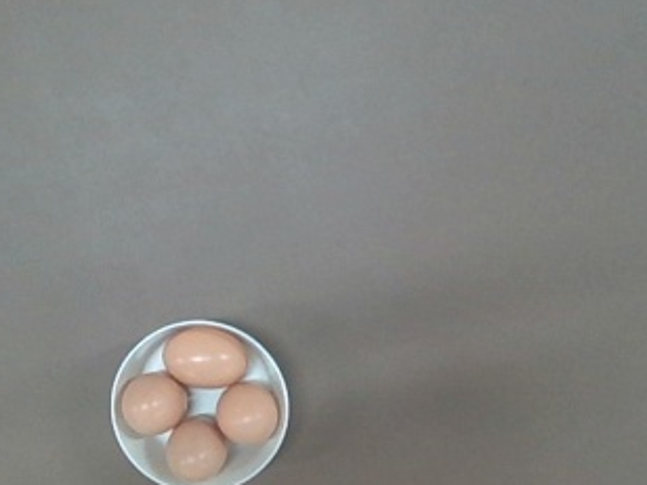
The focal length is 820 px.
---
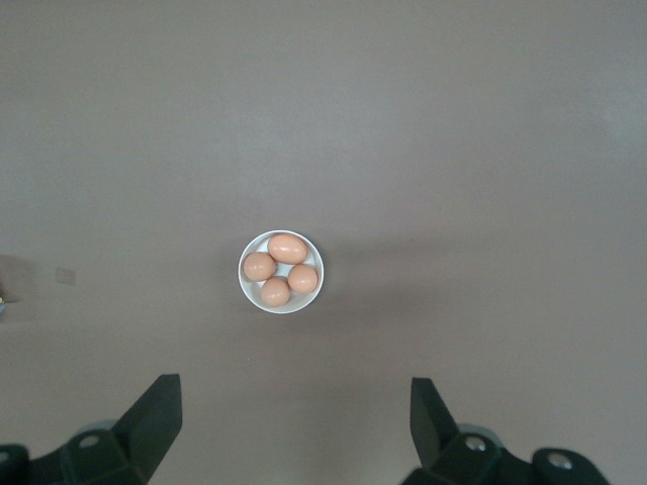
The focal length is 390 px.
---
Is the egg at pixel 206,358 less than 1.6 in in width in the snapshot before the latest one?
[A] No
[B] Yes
[A] No
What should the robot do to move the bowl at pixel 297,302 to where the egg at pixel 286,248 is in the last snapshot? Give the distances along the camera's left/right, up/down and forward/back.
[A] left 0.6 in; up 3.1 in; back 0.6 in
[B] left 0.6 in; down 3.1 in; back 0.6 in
[A] left 0.6 in; up 3.1 in; back 0.6 in
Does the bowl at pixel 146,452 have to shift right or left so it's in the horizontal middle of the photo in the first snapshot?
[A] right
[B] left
[A] right
